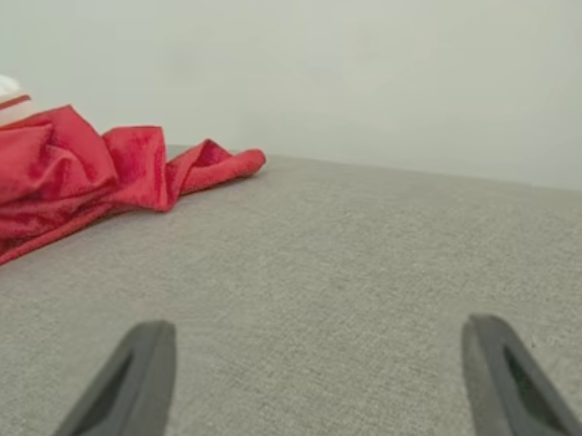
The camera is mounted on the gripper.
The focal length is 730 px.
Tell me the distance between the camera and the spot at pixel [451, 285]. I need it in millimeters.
297 millimeters
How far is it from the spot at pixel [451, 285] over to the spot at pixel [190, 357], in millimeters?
111 millimeters
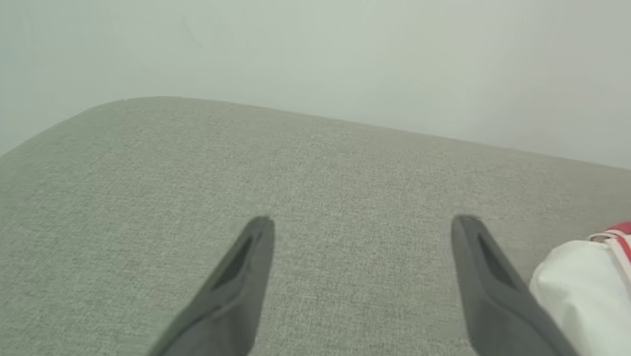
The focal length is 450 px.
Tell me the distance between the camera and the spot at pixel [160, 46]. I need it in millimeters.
628 millimeters
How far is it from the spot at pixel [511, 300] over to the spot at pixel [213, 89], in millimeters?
608 millimeters
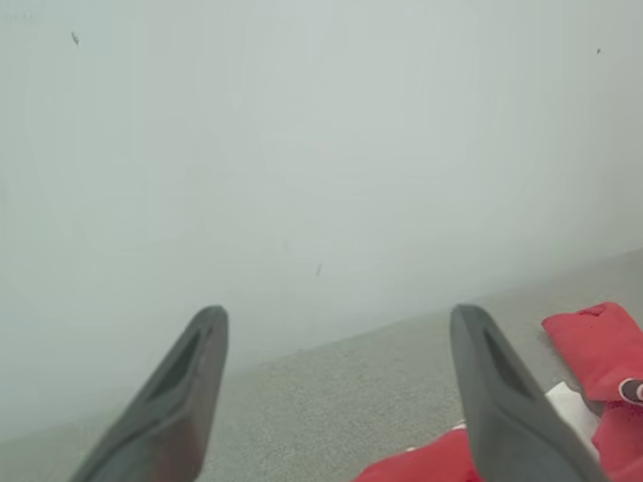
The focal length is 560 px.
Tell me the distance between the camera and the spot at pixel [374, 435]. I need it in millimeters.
314 millimeters
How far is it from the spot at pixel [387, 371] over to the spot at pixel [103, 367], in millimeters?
292 millimeters
